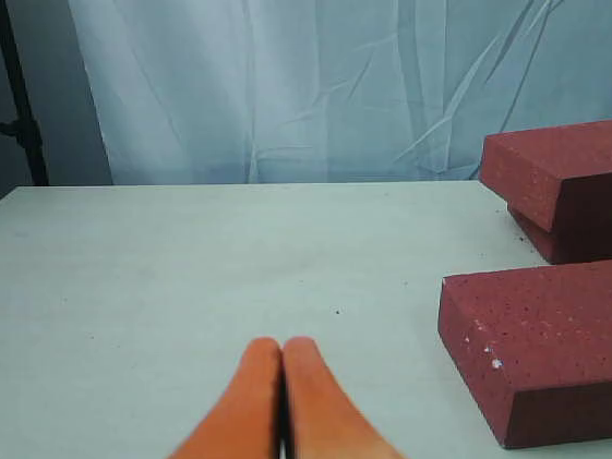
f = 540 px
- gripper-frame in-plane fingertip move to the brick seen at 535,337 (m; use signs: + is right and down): [+0.160, +0.104]
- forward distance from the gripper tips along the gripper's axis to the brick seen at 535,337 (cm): 19.2
